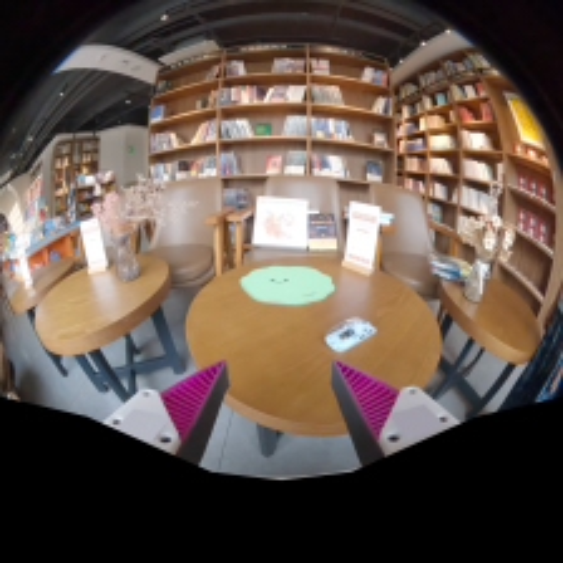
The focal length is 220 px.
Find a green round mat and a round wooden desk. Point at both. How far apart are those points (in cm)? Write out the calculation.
Green round mat: pixel (287, 285), depth ~ 59.7 cm
Round wooden desk: pixel (252, 353), depth ~ 37.2 cm
Difference in the image plane ~ 13.4 cm
Depth difference = 59.7 - 37.2 = 22.5 cm
Distance = sqrt(difference in the image plane**2 + depth difference**2) = sqrt(13.4**2 + 22.5**2) = 26.2 cm
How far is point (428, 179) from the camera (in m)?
2.461
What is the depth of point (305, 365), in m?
0.349
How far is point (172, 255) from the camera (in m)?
1.101
